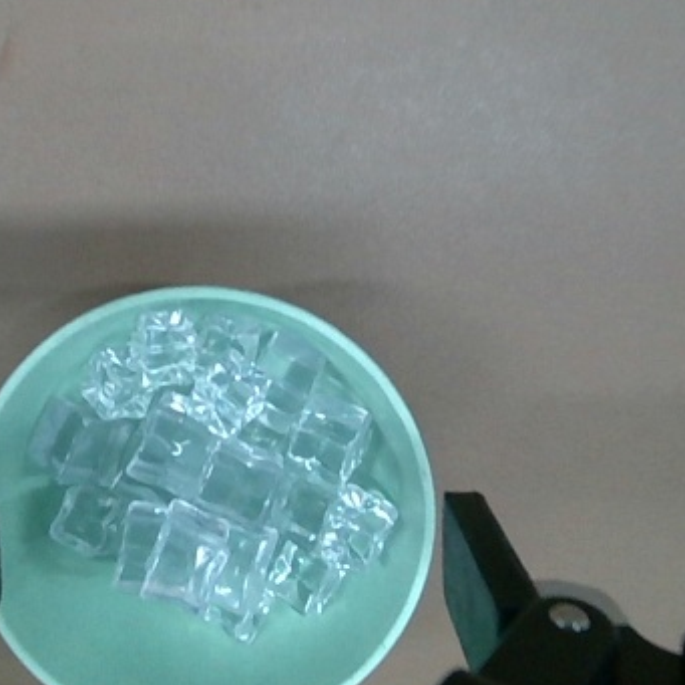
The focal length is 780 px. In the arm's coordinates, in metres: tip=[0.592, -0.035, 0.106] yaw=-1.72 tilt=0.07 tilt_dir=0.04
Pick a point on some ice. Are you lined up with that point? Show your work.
Ice: at (211, 485)
Spot straight below the gripper: (239, 405)
Gap right in the picture ~ -0.009 m
Gap up in the picture ~ -0.027 m
Picture right, in the arm's axes = (cos(yaw), sin(yaw)) = (cos(-1.72), sin(-1.72)) = (-0.149, -0.989)
Picture up, in the arm's axes = (-sin(yaw), cos(yaw)) = (0.989, -0.149)
Move = gap right * picture right + gap up * picture up = -0.009 * (-0.149, -0.989) + (-0.027) * (0.989, -0.149) = (-0.025, 0.013) m
Goal = tip + move = (0.592, -0.035) + (-0.025, 0.013) = (0.567, -0.022) m
Distance to move = sqrt((-0.025)**2 + 0.013**2) = 0.028 m
Lined up (within 0.02 m)? 0.028 >= 0.02, so no
